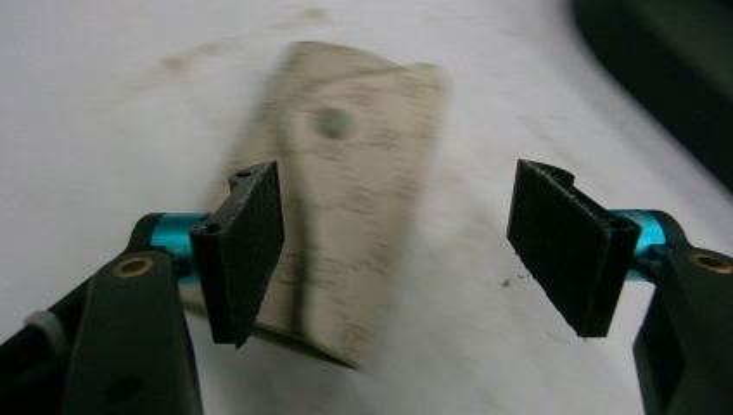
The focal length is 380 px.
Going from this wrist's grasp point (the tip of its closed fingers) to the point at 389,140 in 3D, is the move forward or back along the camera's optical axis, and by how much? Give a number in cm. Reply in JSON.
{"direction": "forward", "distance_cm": 3.4}

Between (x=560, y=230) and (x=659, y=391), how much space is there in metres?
0.035

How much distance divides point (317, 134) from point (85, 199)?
0.081 m

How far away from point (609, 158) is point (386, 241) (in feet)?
0.375

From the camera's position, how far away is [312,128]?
0.139 m

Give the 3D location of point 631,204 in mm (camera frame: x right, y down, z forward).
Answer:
(114, -1, 159)

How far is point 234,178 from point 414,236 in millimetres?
68

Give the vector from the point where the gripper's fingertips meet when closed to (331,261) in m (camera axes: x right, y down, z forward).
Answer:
(-0.020, 0.011, 0.011)

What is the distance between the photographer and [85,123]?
5.35 inches

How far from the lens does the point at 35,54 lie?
0.145 meters

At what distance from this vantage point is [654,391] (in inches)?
2.46

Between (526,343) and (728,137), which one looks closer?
(526,343)

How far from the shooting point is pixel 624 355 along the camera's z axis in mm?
131

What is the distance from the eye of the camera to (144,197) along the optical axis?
0.419 ft

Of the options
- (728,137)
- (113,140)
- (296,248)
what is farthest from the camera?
(728,137)

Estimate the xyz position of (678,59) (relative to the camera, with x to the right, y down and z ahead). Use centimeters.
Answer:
(13.7, -6.5, 16.3)

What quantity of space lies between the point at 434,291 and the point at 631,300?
0.076 m

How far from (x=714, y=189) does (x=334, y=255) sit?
17.8 centimetres

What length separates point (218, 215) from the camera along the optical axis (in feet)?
0.255

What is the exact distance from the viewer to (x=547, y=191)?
0.301 ft

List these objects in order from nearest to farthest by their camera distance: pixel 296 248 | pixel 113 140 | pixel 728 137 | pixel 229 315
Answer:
pixel 229 315, pixel 296 248, pixel 113 140, pixel 728 137

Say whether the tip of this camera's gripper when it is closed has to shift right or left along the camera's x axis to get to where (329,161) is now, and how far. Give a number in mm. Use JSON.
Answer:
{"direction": "left", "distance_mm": 22}

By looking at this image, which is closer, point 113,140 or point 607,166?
point 113,140

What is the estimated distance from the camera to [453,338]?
124 millimetres

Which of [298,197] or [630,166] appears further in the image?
[630,166]

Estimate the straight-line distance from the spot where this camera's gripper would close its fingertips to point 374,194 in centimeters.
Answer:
2.7

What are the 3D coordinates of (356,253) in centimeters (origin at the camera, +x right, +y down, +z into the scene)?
(-0.3, 1.6, 12.7)
